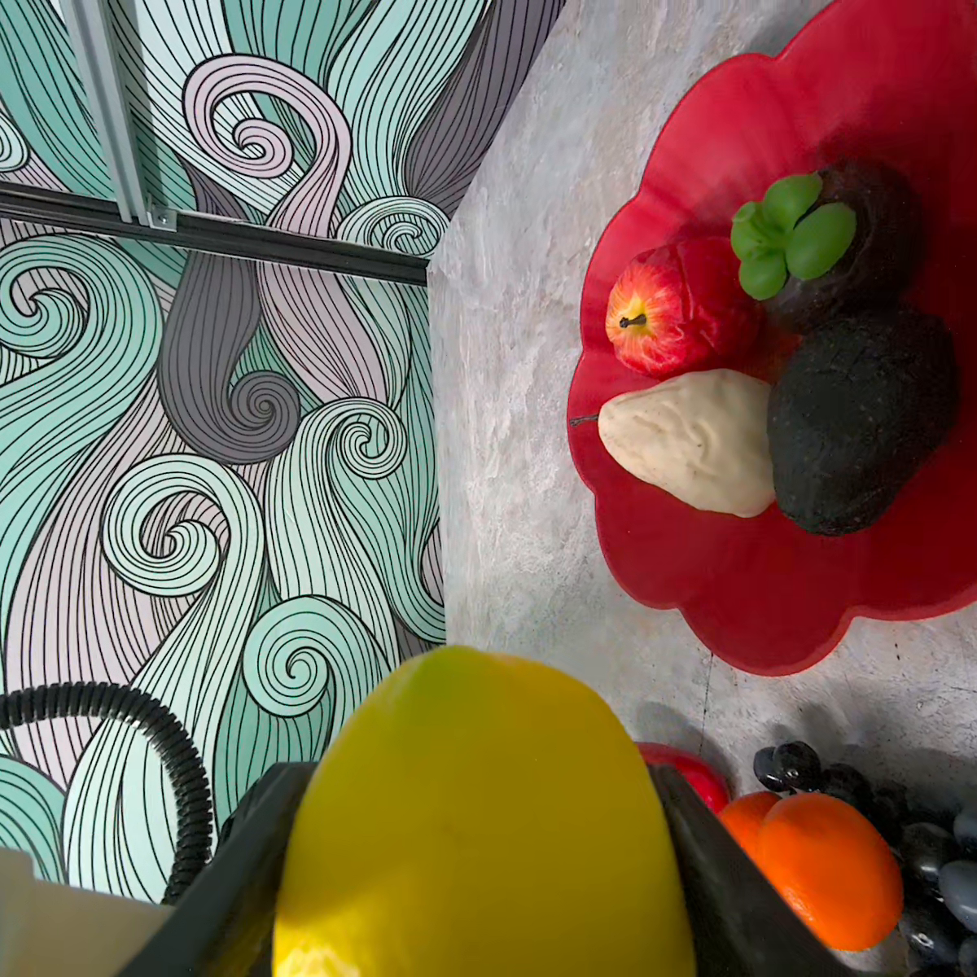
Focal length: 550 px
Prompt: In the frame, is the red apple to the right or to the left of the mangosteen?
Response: left

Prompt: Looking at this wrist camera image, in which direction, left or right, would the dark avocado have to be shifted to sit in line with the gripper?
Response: left

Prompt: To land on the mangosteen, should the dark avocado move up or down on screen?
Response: up

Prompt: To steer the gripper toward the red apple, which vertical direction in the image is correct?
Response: up

